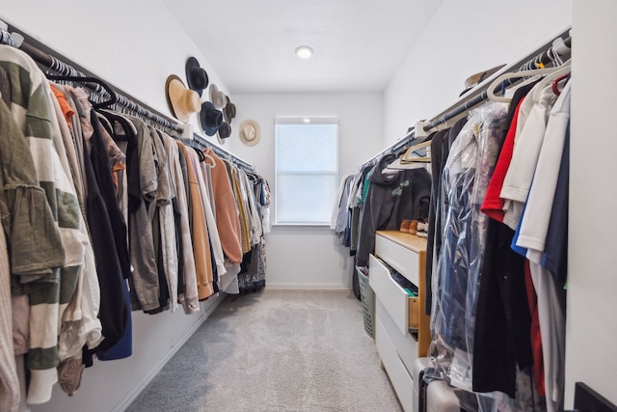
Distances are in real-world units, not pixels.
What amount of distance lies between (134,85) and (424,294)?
6.25 feet

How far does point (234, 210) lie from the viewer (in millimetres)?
1469

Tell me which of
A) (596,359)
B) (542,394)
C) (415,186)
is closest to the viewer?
(596,359)

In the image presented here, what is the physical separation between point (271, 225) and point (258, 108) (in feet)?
4.90

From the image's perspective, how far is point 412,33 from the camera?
202 centimetres

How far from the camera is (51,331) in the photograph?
0.48 metres

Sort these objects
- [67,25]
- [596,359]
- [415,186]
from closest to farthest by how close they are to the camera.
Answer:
[596,359]
[67,25]
[415,186]

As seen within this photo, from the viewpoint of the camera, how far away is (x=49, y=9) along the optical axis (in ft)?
3.18

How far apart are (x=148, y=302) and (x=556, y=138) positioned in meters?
1.22

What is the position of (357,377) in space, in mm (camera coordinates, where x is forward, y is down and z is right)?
(1551, 1091, 309)

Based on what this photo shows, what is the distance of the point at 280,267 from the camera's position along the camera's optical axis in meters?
3.16

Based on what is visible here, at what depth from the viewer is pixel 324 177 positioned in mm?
3180

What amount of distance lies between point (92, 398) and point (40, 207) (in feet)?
4.00

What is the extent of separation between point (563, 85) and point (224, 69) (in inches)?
108

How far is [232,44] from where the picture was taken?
2.17 metres

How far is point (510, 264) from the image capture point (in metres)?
0.61

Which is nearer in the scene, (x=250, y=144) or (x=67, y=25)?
(x=67, y=25)

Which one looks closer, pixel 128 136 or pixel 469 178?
pixel 469 178

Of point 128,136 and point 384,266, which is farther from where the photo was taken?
point 384,266

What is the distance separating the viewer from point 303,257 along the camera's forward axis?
10.3 feet

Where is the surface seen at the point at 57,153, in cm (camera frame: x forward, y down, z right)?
(55, -12, -57)

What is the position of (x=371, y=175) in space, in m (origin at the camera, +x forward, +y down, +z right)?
(1.78, -0.22, 0.46)

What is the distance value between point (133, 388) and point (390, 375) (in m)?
1.47
